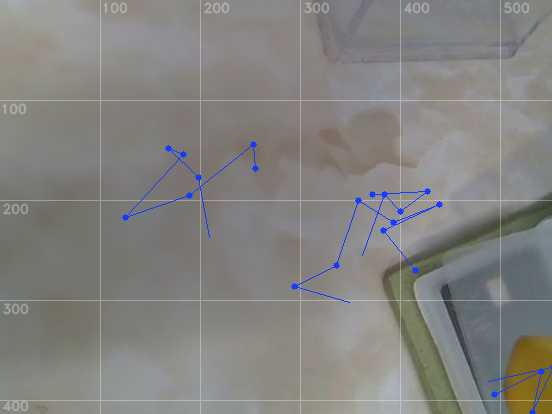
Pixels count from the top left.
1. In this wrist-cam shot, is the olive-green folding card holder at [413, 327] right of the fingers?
yep
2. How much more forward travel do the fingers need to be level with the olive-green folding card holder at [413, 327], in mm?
roughly 89 mm
